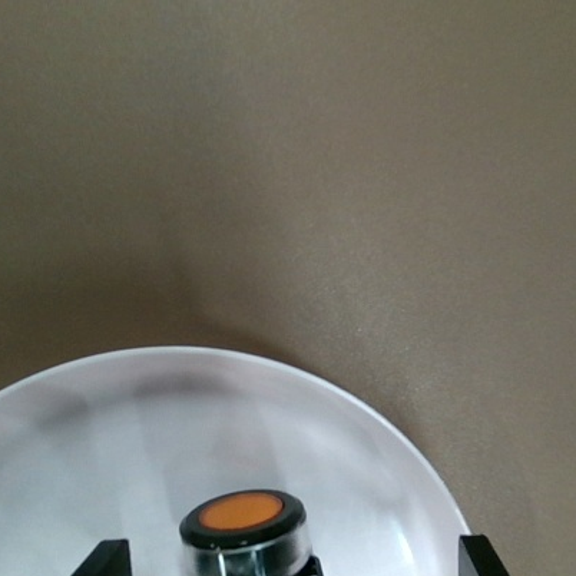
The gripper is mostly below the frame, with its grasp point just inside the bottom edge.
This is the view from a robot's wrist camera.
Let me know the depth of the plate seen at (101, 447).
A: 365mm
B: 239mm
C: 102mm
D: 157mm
D

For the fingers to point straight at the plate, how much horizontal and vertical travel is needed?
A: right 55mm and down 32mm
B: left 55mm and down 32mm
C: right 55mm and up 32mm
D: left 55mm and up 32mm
D

